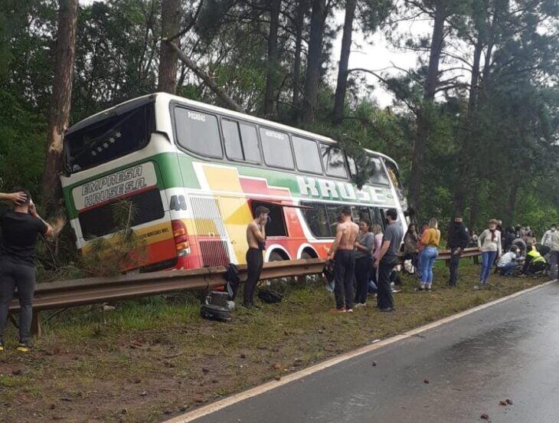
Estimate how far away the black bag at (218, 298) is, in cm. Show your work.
Edges: (205, 299), (229, 299)
Real span ~ 34.0 cm
Span in pixels = 229 - 205 = 24 px
Focal length ~ 560 px
Depth = focal length * real span / span in pixels = 560 * 34.0 / 24 = 793.3 cm
